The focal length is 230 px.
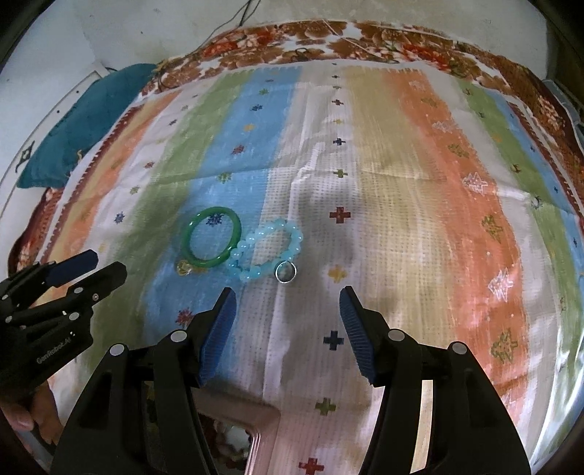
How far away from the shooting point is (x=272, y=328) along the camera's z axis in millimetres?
180

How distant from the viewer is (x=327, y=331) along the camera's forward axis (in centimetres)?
17.0

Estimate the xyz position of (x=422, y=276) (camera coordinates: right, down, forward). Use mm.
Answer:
(120, 34, 179)

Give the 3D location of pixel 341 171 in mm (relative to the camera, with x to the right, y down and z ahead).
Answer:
(56, -76, 242)

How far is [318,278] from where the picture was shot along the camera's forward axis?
19.2cm

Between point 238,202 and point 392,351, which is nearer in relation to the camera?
point 392,351

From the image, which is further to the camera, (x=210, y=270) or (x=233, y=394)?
(x=210, y=270)

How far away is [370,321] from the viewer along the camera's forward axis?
0.087 meters

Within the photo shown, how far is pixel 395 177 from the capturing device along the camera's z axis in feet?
0.749

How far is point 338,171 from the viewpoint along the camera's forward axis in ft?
0.797

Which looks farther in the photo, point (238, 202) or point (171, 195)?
point (171, 195)

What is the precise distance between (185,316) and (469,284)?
281mm

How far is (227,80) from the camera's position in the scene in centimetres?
44.3

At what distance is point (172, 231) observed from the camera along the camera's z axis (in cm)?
25.1

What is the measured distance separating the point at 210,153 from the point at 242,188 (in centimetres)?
10.7

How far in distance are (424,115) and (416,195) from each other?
0.202 meters

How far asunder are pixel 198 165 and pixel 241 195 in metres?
0.107
